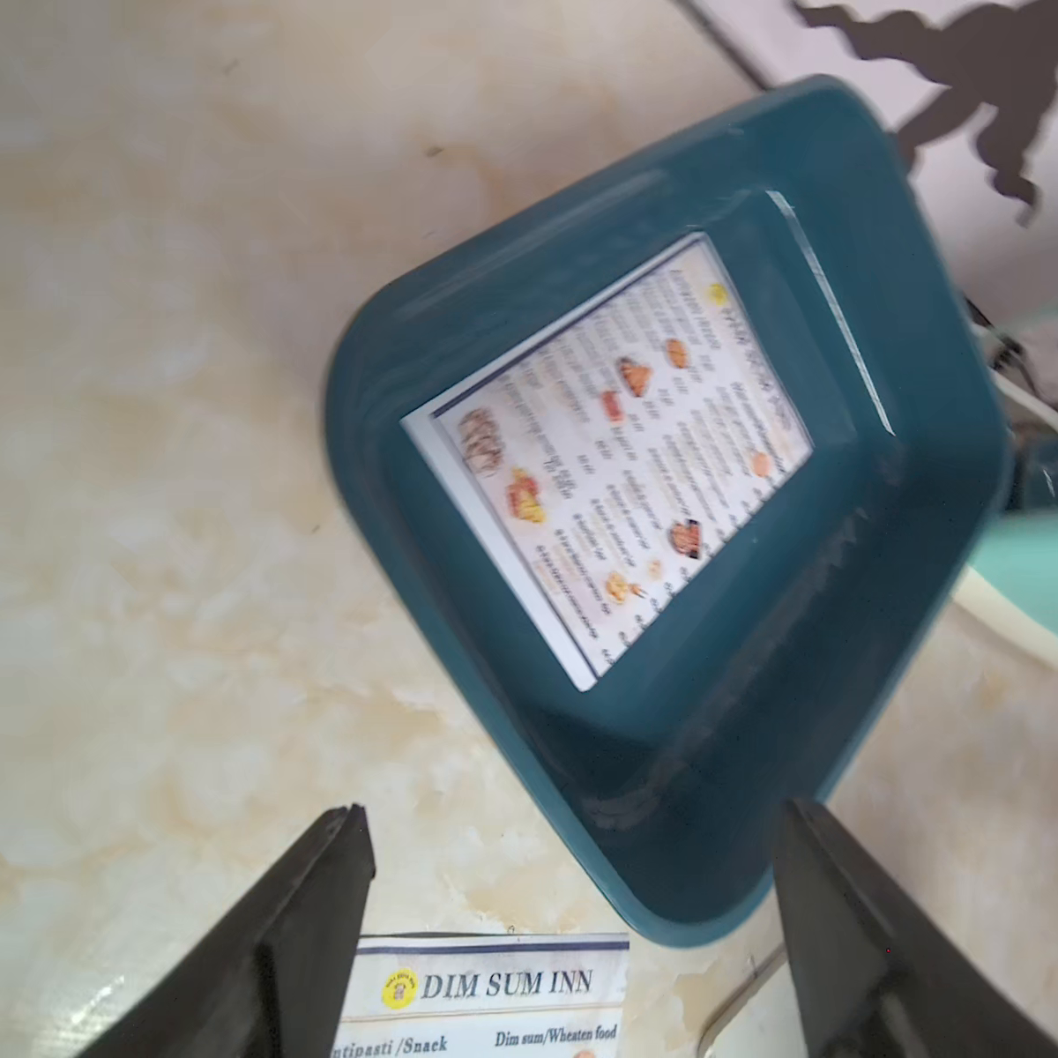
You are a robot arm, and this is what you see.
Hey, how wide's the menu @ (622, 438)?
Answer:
Edge to edge, the menu @ (622, 438) spans 14.2 centimetres.
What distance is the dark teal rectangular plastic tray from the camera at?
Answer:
In this image, the depth of the dark teal rectangular plastic tray is roughly 30.3 centimetres.
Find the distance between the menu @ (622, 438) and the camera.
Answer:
The depth of the menu @ (622, 438) is 30.0 centimetres.
